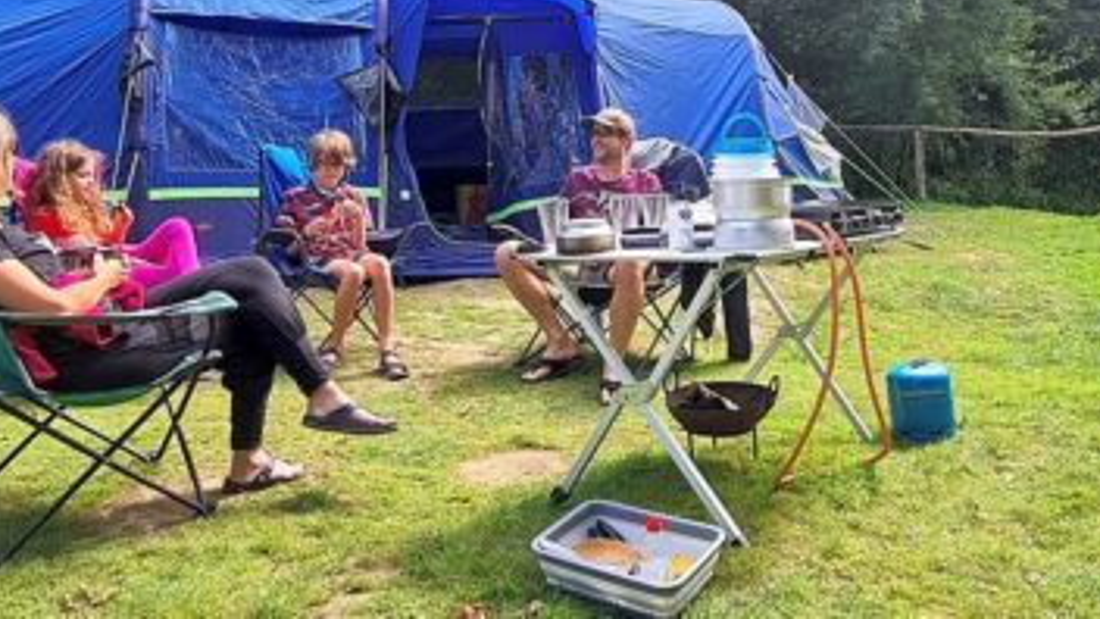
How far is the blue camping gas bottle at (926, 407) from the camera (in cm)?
317.6
